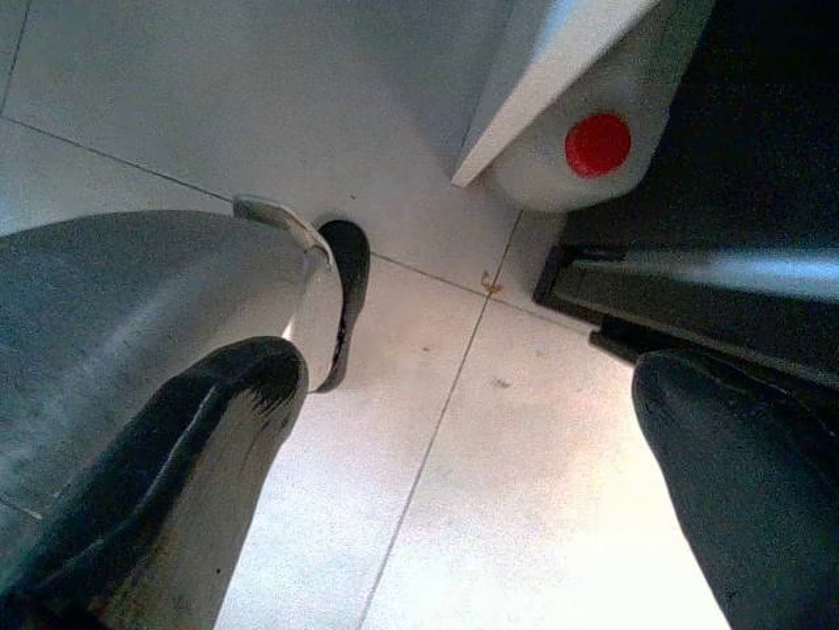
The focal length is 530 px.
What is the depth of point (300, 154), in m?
0.59
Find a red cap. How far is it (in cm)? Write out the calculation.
Location: (597, 143)
Edges: (565, 156), (631, 134)
Size in pixels = sqrt((631 - 565)^2 + (156 - 134)^2) = 70 px
True size ≈ 5.1 cm
Depth = focal length * true size / size in pixels = 530 * 5.1 / 70 = 38.6 cm
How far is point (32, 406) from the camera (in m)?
0.10
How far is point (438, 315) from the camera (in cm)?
63.2
